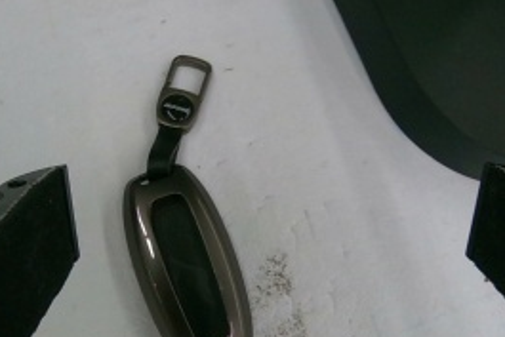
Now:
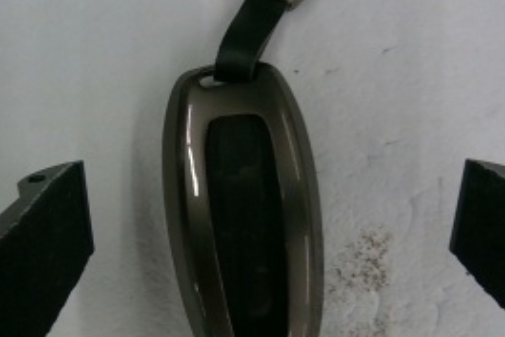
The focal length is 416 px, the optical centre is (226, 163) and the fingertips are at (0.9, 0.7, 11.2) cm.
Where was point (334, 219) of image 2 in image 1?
[246, 253]
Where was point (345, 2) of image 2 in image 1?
[219, 122]
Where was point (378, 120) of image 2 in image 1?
[257, 184]
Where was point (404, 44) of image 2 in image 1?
[260, 138]
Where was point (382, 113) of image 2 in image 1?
[258, 179]
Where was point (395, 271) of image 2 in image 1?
[296, 277]
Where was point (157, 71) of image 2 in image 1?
[112, 185]
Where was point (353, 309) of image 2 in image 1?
[275, 311]
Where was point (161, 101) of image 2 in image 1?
[118, 203]
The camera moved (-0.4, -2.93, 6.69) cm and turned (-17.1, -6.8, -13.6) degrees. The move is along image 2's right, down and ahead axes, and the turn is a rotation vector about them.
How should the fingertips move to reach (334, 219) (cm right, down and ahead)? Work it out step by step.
In image 1: (246, 253)
Lens distortion: small
Corrected for the turn = (246, 253) rotated by (17.1, 6.8, 13.6) degrees = (288, 137)
Disparity in y = 137 - 219 = -82 px
Pixels from centre = 137 - 163 = -26 px
Depth = (focal length * move down - pixels from centre * move ahead) / disparity = (416 * (-2.93) - (-26) * 6.69) / (-82) = (-1218.88 - (-173.94)) / (-82) = -1044.94 / (-82) = 12.7 cm
Right of the camera = (x - centre x) * depth / focal length = (334 - 226) * 12.7 / 416 = 3.3 cm
Down from the camera = (y - centre y) * depth / focal length = (219 - 163) * 12.7 / 416 = 1.7 cm
Offset = (right, down, depth) - fingertips = (3.3, 1.7, 12.7) - (0.9, 0.7, 11.2) = (2.4, 1.0, 1.5) cm
Between the fingers? maybe
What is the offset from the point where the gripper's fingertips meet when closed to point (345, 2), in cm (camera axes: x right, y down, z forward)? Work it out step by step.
In image 1: (219, 122)
Lens distortion: small
Corrected for the turn = (219, 122) rotated by (17.1, 6.8, 13.6) degrees = (296, -5)
Disparity in x = 296 - 345 = -49 px
Pixels from centre = 296 - 226 = 70 px
Depth = (focal length * move right - pixels from centre * move ahead) / disparity = (416 * (-0.4) - 70 * 6.69) / (-49) = (-166.4 - 468.3) / (-49) = -634.7 / (-49) = 13.0 cm
Right of the camera = (x - centre x) * depth / focal length = (345 - 226) * 13.0 / 416 = 3.7 cm
Down from the camera = (y - centre y) * depth / focal length = (2 - 163) * 13.0 / 416 = -5.0 cm
Offset = (right, down, depth) - fingertips = (3.7, -5.0, 13.0) - (0.9, 0.7, 11.2) = (2.8, -5.7, 1.8) cm
Between the fingers? no
